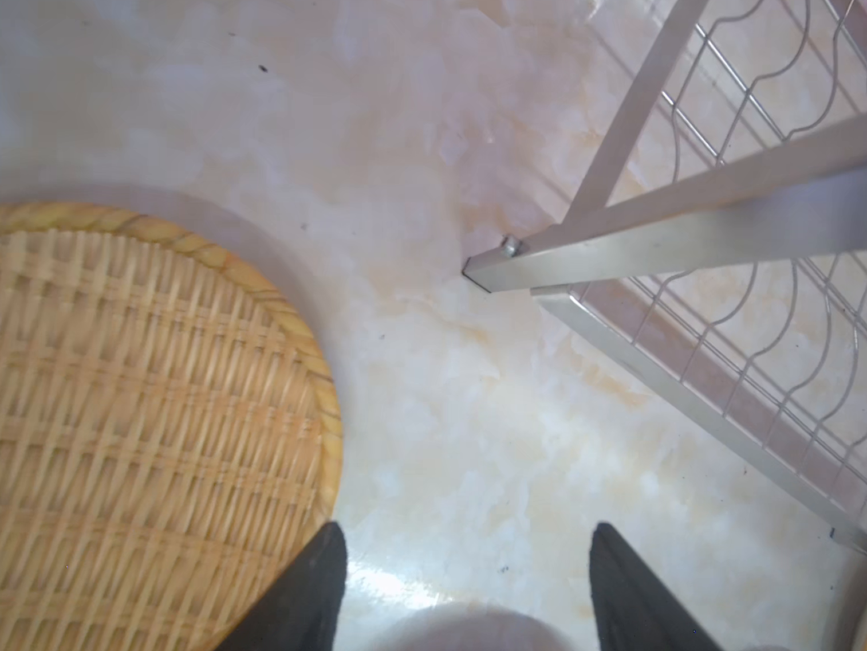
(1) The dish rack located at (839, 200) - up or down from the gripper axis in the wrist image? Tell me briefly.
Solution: Up, as the camera sees it.
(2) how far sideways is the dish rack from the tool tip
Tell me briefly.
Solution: I'd say 6 centimetres to the right.
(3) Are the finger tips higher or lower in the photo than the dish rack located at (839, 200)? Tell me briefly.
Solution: The finger tips are lower in the photo.
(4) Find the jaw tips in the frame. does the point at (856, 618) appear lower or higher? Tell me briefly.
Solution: In the frame, the point at (856, 618) appears lower than the jaw tips.
